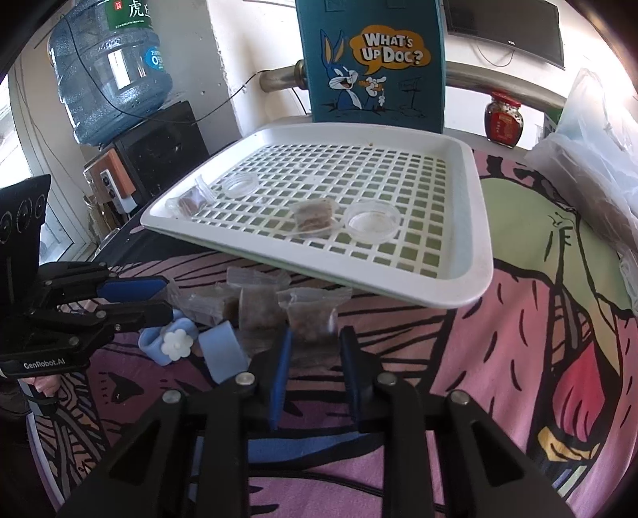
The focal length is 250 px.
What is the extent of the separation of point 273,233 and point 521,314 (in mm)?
192

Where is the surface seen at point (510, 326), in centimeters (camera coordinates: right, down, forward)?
(12.3, 3.6, 11.5)

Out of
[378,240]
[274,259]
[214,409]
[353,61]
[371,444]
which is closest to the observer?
[214,409]

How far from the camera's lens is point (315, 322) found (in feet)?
0.382

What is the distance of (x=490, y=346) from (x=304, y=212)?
151 mm

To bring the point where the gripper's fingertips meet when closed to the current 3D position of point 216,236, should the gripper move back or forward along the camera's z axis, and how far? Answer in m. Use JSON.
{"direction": "forward", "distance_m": 0.025}

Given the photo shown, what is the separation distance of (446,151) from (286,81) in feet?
1.426

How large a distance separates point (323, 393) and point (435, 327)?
0.242ft

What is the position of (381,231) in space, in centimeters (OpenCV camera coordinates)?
(4.6, -2.6, 16.7)

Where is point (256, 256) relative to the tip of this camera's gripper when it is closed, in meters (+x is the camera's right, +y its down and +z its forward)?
(-0.036, -0.044, 0.012)

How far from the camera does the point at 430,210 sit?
0.182 meters

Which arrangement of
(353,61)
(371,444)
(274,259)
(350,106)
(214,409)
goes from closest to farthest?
(214,409) < (371,444) < (274,259) < (353,61) < (350,106)

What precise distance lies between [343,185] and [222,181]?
159 mm

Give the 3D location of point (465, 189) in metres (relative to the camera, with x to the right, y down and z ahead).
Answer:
(0.121, -0.065, 0.164)

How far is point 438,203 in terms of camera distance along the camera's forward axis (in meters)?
0.188

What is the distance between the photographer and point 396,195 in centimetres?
20.2

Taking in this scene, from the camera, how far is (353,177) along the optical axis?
0.233m

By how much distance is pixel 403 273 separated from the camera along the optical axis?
0.113 meters

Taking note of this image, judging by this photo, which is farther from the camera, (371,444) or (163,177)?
(163,177)

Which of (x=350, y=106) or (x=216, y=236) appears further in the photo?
(x=350, y=106)

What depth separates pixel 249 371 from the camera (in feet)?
0.275

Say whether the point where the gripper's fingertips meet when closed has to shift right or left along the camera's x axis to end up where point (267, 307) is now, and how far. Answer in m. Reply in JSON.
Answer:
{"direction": "left", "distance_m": 0.028}

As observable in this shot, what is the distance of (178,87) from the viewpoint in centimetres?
41.6

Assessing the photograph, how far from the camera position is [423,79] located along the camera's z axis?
0.285m

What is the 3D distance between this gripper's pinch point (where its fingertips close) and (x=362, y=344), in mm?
26

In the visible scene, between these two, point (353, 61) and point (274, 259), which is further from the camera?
point (353, 61)

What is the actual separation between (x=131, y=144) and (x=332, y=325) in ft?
1.576
